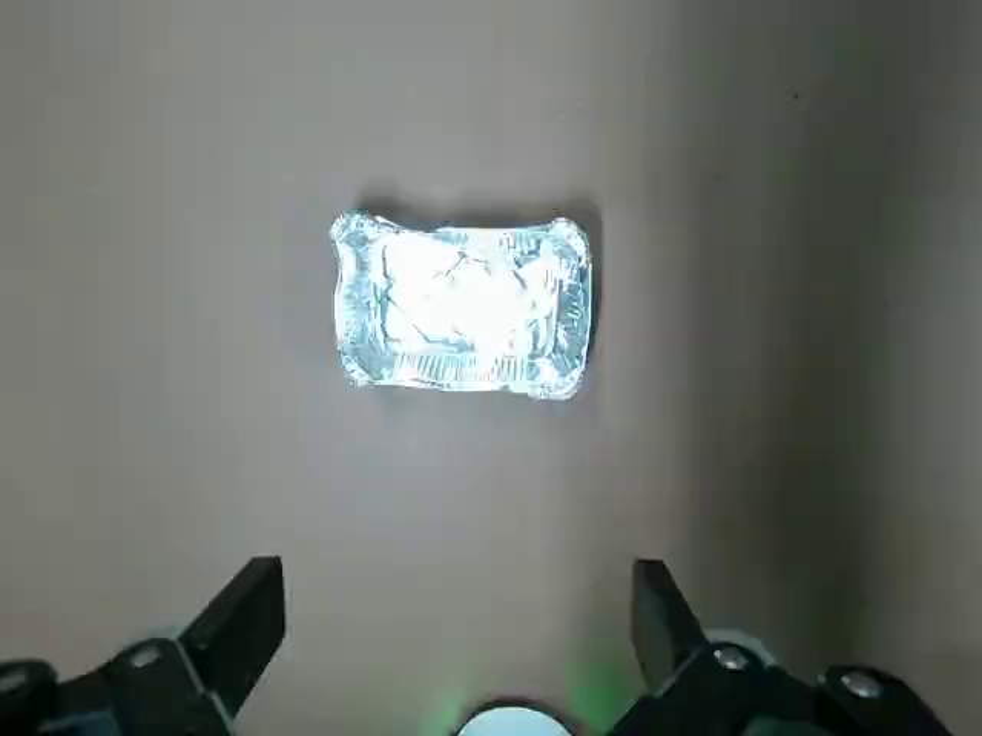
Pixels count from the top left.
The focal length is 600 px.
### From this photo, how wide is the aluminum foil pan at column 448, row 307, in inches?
Looks like 5.6 in.

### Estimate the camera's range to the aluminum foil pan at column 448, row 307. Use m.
0.559 m.

